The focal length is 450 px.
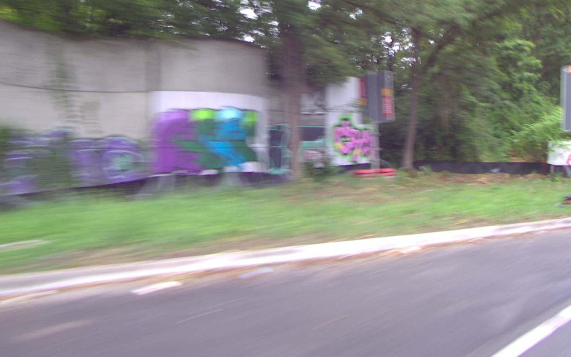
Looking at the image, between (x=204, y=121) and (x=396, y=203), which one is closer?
(x=396, y=203)

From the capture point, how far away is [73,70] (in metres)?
11.5

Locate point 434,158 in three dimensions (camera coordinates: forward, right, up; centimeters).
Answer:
(2241, 703, 96)

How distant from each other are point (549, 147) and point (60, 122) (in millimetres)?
21303

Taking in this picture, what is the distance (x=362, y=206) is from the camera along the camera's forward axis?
9394 mm

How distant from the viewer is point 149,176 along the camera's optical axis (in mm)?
11356

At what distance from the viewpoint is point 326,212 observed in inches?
318

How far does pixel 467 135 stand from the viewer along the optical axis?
68.7 ft

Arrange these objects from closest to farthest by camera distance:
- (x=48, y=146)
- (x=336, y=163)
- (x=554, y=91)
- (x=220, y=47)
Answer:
1. (x=48, y=146)
2. (x=220, y=47)
3. (x=336, y=163)
4. (x=554, y=91)

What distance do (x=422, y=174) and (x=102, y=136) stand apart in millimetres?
11796

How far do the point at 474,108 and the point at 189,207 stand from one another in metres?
17.8

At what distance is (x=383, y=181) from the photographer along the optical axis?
1378 cm

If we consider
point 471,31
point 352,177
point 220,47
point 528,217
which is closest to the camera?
point 528,217

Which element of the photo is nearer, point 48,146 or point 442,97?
point 48,146

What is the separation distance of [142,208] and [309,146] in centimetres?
1326

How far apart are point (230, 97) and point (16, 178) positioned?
5.89m

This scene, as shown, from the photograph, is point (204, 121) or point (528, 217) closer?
point (528, 217)

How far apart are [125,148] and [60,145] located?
5.53 feet

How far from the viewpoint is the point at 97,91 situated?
1188 centimetres

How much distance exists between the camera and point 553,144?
74.0 ft

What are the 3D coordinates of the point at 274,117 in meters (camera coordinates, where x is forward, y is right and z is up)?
(19.35, -0.48, 2.51)

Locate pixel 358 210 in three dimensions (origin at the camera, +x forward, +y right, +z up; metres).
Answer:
(8.33, 1.29, -0.53)

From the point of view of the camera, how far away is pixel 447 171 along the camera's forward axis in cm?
2030
